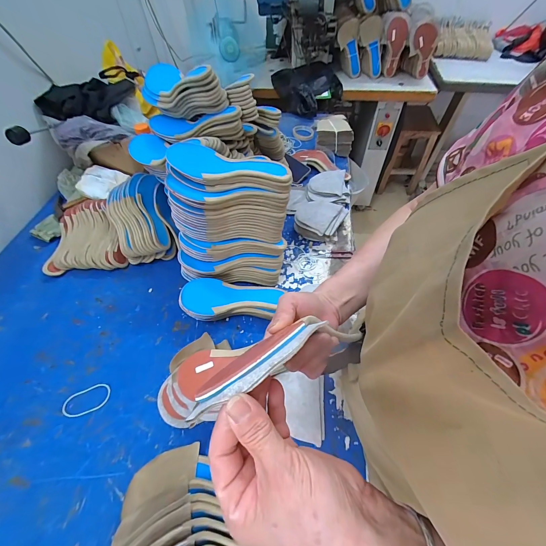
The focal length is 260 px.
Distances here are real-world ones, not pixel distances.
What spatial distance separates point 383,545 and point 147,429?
46.4cm

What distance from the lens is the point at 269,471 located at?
15.1cm

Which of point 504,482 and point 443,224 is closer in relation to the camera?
point 504,482

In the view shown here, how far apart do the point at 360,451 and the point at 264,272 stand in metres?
0.387

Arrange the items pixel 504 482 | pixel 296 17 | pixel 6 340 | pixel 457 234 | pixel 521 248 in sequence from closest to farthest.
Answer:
pixel 504 482 → pixel 521 248 → pixel 457 234 → pixel 6 340 → pixel 296 17

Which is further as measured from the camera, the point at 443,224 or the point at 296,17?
the point at 296,17

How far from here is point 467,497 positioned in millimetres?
135

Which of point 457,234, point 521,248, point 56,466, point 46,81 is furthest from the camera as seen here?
point 46,81

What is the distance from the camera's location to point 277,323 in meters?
0.259

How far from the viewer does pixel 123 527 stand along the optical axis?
13.75 inches

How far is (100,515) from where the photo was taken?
16.29 inches

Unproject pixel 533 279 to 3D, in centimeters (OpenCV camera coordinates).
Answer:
(14.8, 0.4, 15.0)

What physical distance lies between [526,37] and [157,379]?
2.094 meters

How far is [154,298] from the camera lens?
63.6 cm

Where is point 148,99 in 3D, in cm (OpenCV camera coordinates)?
(-28.7, -40.0, 60.8)

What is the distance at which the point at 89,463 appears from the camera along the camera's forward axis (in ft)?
1.471

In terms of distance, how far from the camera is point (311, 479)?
0.481 feet

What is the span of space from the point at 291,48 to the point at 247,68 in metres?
0.238

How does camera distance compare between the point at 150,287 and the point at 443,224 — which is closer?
the point at 443,224

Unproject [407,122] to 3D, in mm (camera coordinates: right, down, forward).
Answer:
(728, -817, 1431)

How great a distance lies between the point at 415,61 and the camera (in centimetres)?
114.6

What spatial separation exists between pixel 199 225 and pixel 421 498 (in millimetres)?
503

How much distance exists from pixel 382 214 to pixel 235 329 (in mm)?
1526
